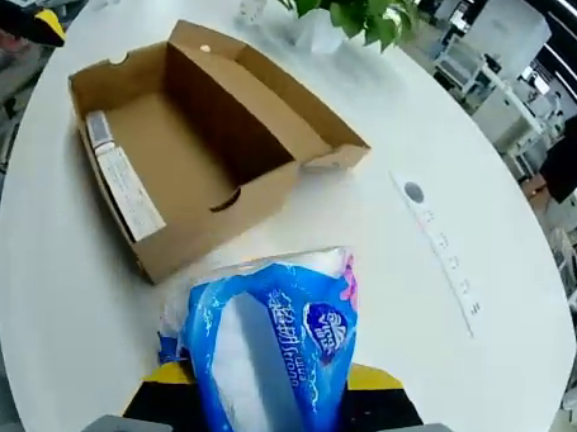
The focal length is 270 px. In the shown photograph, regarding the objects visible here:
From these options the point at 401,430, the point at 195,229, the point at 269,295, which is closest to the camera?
the point at 401,430

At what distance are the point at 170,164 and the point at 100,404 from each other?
0.903ft

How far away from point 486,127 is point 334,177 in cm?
290.4

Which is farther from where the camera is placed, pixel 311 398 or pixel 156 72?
pixel 156 72

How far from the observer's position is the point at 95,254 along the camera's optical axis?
0.221 metres

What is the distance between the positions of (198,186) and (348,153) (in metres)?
0.170

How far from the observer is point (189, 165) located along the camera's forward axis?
0.304m

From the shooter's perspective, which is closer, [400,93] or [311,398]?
[311,398]

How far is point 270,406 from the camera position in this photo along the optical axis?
0.205 ft

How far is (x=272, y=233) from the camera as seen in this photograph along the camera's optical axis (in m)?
0.292

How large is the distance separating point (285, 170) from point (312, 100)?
0.205 m

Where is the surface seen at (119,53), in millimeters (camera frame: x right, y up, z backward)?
(-346, 355, -408)

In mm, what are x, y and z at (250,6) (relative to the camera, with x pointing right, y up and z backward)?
(-90, 563, -551)

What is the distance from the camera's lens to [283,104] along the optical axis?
1.269 feet

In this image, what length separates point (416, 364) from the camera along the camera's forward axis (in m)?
0.258

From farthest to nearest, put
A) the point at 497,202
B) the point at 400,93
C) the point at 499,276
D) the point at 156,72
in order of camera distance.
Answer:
1. the point at 400,93
2. the point at 497,202
3. the point at 499,276
4. the point at 156,72

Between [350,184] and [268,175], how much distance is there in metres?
0.185

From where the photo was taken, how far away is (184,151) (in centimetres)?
31.3

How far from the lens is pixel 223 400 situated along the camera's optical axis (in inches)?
2.43

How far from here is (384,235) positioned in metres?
0.339

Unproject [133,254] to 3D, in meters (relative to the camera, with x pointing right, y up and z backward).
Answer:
(-0.154, -0.036, -0.235)

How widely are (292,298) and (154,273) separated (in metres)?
0.172

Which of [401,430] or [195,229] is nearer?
[401,430]
